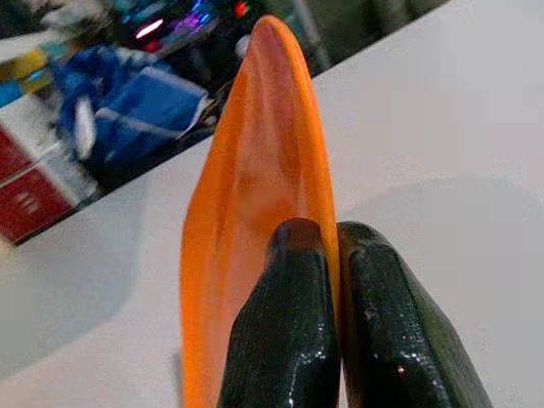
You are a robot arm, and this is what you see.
Estimate the distance that separates the spot at pixel x=261, y=130 and the spot at pixel x=322, y=333. (Unit: centimetres) Answer in JSON.
Answer: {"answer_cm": 11.5}
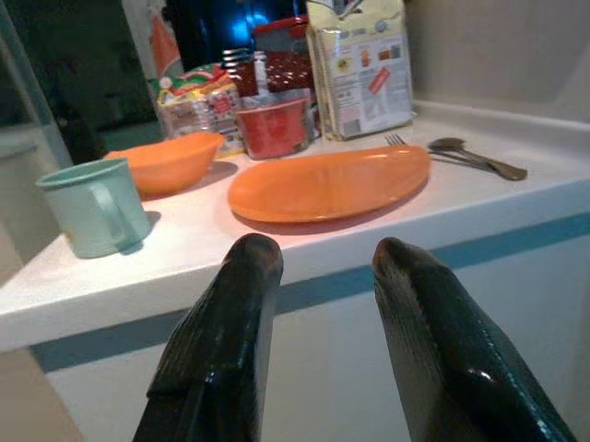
Estimate the distance that separates the spot at pixel x=222, y=273 and the spot at pixel x=200, y=31. (Unit: centimetres) Answer in JSON.
Answer: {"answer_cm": 84.0}
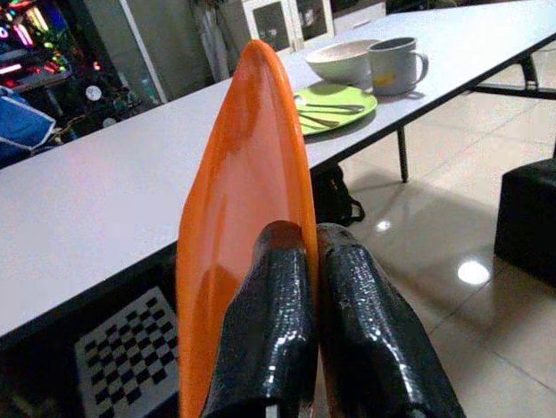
Estimate the distance that separates the spot at pixel x=184, y=101 and the spot at pixel x=260, y=307. (Unit: centimetres) Answer in JSON.
Answer: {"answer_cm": 92.5}
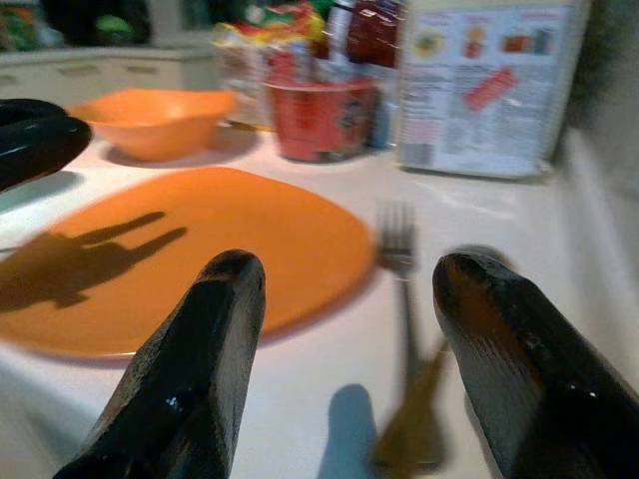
Estimate the distance that separates the spot at pixel x=104, y=368 and the spot at pixel x=106, y=217. (Unit: centimetres) Answer in JSON.
Answer: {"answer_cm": 16.0}
